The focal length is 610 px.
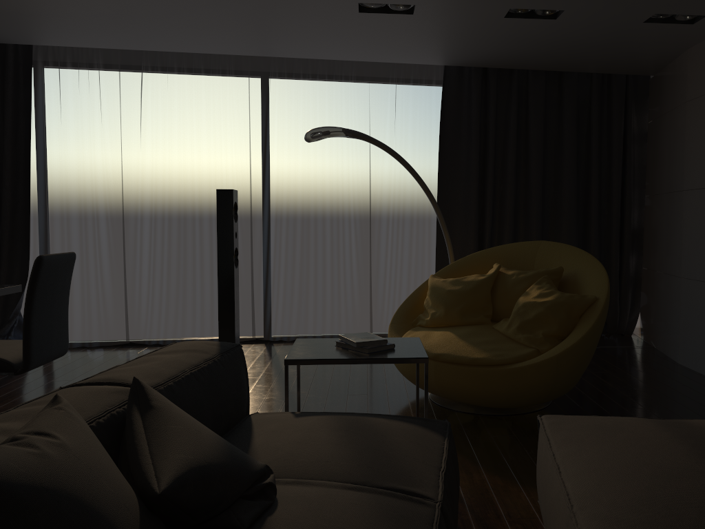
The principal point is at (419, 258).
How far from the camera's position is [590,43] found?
182 inches

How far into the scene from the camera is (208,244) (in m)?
5.53

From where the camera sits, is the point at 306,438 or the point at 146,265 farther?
the point at 146,265

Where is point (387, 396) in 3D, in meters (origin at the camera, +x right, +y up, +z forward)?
(-0.20, -0.90, 3.94)

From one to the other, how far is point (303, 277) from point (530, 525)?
12.6 feet

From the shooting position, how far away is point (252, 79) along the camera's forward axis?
18.0 feet

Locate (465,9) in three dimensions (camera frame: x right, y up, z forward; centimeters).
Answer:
(30, 160, 390)

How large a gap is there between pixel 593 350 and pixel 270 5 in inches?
115

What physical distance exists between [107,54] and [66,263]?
294 cm

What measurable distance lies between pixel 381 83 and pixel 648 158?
2.63 metres

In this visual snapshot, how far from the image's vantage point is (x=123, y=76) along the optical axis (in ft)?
17.4

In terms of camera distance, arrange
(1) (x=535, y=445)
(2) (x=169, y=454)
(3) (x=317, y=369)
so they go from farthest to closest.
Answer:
(3) (x=317, y=369) → (1) (x=535, y=445) → (2) (x=169, y=454)

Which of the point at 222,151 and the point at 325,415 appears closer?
the point at 325,415

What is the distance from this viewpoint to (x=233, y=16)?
405 centimetres

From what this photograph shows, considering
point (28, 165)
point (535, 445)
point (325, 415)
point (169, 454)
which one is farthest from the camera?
point (28, 165)

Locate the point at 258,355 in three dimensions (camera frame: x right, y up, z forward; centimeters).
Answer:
(-136, -82, 511)

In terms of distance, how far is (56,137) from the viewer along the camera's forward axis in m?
5.25

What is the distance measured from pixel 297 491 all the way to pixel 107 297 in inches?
179

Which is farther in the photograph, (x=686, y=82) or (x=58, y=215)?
(x=58, y=215)

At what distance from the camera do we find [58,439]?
3.73 feet

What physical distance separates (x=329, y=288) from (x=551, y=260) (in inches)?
93.9

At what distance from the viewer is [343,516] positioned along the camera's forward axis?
1.42 meters

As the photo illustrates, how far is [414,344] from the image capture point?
283cm
